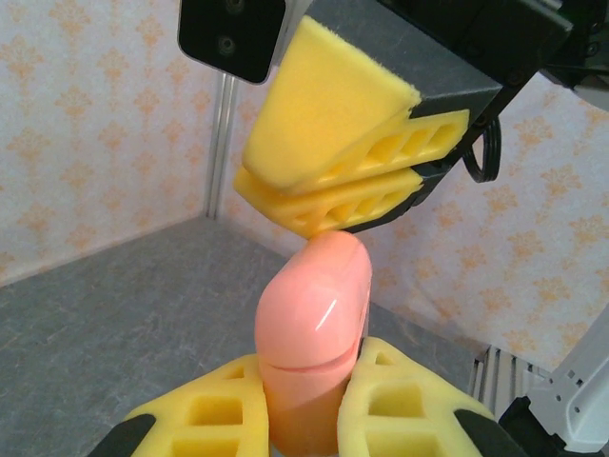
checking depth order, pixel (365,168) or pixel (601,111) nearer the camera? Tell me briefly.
It's pixel (365,168).

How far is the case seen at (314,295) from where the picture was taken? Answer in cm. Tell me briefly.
The camera is 7.2 centimeters from the case seen at (314,295).

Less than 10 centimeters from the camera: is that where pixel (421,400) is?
Yes.

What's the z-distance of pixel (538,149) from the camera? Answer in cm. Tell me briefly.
61.8 centimeters, roughly.

